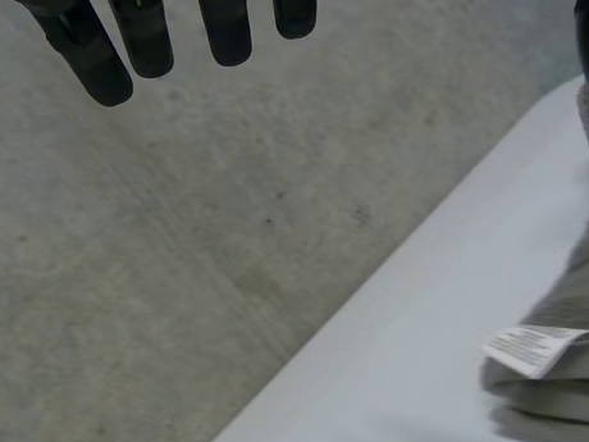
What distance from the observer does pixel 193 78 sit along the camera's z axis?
666mm

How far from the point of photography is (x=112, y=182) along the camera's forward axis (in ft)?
1.992

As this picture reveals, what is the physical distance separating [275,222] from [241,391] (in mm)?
219

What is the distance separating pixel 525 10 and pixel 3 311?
95.4cm

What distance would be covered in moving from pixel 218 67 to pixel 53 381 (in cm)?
43.4

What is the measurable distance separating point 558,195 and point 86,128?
20.72 inches

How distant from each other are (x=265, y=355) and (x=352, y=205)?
0.240 metres

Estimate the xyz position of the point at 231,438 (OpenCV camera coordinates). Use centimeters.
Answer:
(-7.1, 24.5, 56.2)

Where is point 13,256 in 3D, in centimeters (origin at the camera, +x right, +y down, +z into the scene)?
(-30.9, 4.0, 55.8)

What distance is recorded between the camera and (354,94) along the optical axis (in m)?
0.748

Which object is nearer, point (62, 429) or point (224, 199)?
point (62, 429)

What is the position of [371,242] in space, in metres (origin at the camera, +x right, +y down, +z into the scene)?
(0.111, 0.031, 0.714)

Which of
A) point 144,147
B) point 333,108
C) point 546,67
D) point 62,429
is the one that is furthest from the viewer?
point 546,67

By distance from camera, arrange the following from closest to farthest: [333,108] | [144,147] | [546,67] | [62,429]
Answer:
[62,429] → [144,147] → [333,108] → [546,67]

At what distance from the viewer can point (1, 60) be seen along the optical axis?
59.0cm

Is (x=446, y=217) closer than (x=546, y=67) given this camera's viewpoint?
Yes

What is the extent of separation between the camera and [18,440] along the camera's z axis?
1.732 ft

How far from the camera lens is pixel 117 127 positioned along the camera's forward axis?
0.621 meters

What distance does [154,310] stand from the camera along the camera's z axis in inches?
23.54

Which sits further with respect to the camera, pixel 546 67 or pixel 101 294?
pixel 546 67

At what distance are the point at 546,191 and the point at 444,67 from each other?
1.282 feet

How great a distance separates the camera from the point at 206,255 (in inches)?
24.86

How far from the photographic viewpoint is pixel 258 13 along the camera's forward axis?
714 mm
